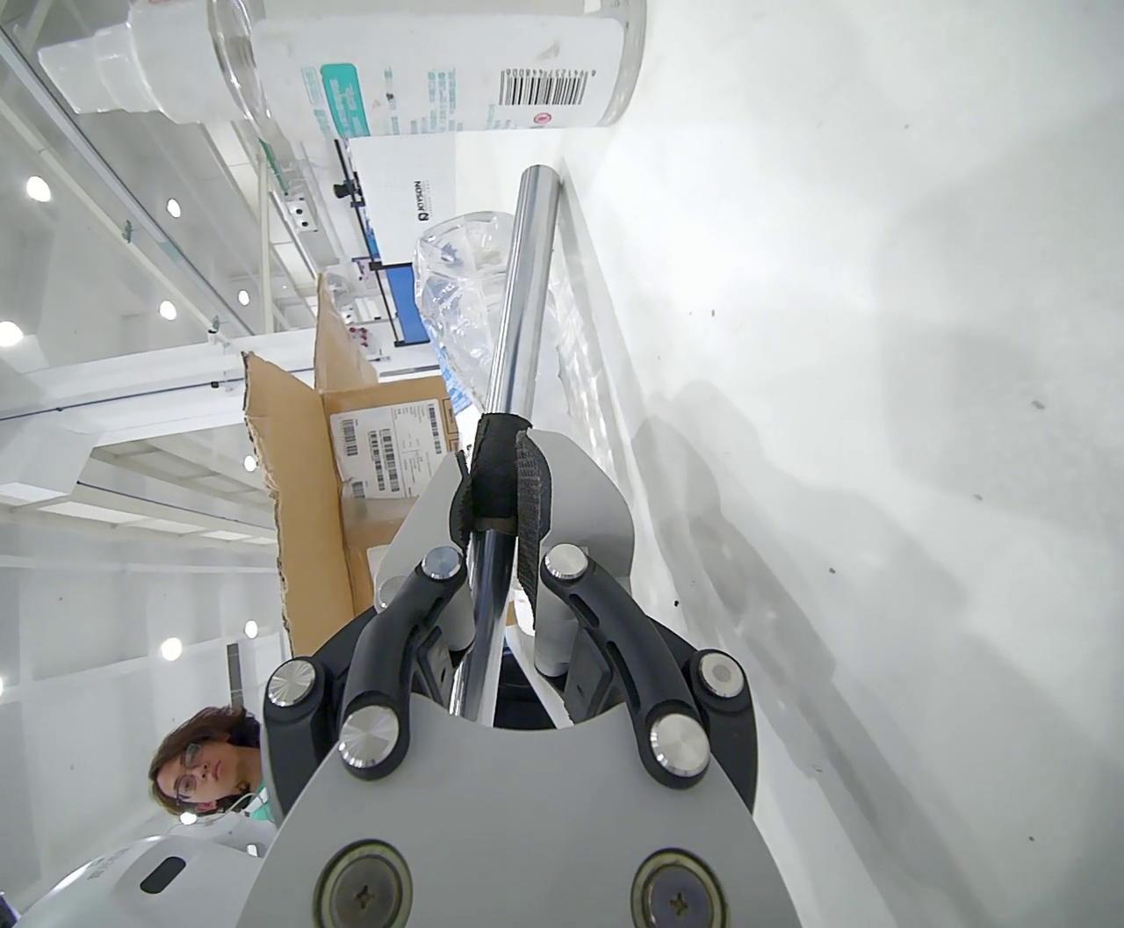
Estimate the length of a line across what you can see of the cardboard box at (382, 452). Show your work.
Actual size ≈ 15.8 cm
Opposite edges: (264, 475), (458, 439)
Size in pixels = √((458 - 264)² + (475 - 439)²) = 197 px
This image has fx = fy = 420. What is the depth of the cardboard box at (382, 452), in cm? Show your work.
Depth = focal length · actual size / size in pixels = 420 · 15.8 / 197 = 33.7 cm
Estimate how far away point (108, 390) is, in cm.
332.9
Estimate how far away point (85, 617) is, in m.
3.618
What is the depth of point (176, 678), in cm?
444.5
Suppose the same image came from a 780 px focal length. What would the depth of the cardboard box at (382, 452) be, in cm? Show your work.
Depth = focal length · actual size / size in pixels = 780 · 15.8 / 197 = 62.6 cm
